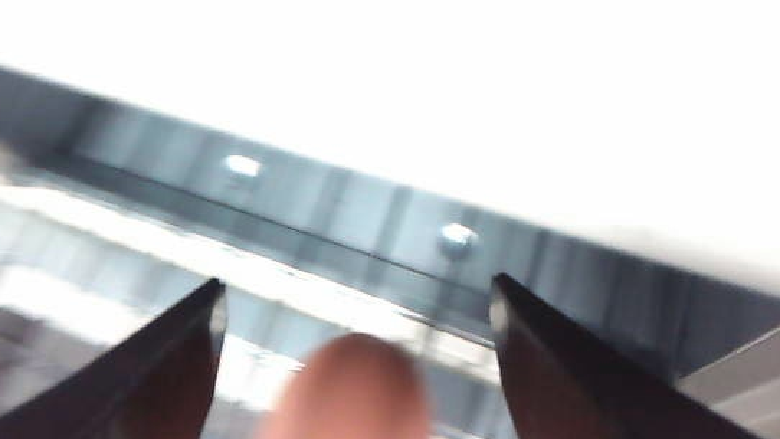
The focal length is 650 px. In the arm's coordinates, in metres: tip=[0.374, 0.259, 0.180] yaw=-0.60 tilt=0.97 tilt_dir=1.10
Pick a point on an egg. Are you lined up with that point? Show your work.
Egg: at (346, 419)
Spot straight below the gripper: (362, 297)
Gap right in the image ≈ -0.012 m
Gap up in the image ≈ -0.012 m
Image right, in the arm's axes = (cos(yaw), sin(yaw)) = (cos(-0.60), sin(-0.60)) = (0.825, -0.565)
Image up, in the arm's axes = (-sin(yaw), cos(yaw)) = (0.565, 0.825)
Move = gap right · image right + gap up · image up = -0.012 · (0.825, -0.565) + (-0.012) · (0.565, 0.825) = (-0.017, -0.003) m
Target = tip + move = (0.374, 0.259) + (-0.017, -0.003) = (0.357, 0.256) m
Length of the move = √((-0.017)² + (-0.003)²) = 0.017 m
Lined up (within 0.02 m)? 0.017 < 0.02, so yes
